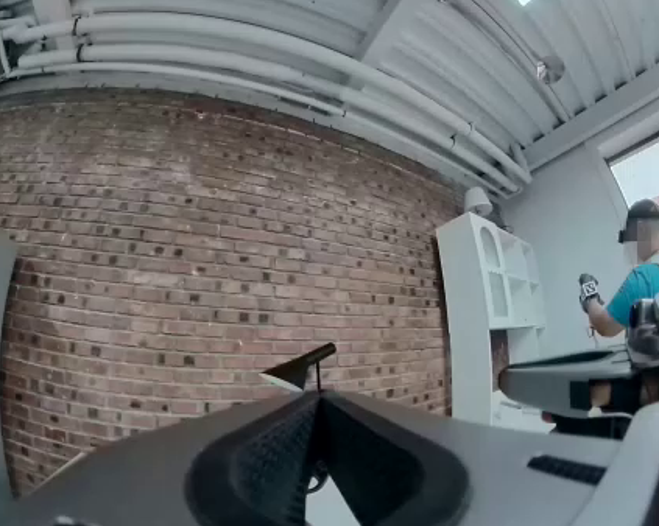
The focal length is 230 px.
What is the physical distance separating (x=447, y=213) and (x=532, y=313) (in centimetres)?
99.4

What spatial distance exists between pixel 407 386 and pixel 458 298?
1.879 ft

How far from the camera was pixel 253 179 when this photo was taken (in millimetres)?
1060

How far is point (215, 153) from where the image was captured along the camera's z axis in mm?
1013

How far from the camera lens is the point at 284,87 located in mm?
1130

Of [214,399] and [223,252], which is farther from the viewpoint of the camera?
[223,252]

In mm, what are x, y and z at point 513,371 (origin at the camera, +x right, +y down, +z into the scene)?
(148, 84, 150)

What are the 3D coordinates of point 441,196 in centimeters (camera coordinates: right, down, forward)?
(88.8, -53.2, 175.6)

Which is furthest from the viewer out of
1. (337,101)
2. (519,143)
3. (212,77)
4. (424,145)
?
(519,143)

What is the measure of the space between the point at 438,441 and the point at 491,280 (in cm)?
143.6

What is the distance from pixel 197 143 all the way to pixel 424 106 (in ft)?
4.34

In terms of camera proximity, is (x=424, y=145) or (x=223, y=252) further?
(x=424, y=145)

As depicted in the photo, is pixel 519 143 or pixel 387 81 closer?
pixel 387 81

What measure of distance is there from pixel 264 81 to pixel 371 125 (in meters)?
0.69

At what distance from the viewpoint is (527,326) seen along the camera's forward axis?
4.314ft

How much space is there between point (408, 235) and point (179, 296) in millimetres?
1271

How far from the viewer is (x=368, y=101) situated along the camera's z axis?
1236mm

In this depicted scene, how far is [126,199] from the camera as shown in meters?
0.77

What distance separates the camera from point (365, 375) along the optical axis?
101.7 cm

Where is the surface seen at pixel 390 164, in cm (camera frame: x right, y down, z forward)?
(42.7, -69.7, 157.7)

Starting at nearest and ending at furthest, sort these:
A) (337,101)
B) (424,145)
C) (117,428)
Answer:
(117,428) < (337,101) < (424,145)

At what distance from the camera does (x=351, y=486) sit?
0.07m

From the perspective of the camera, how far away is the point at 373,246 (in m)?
1.27
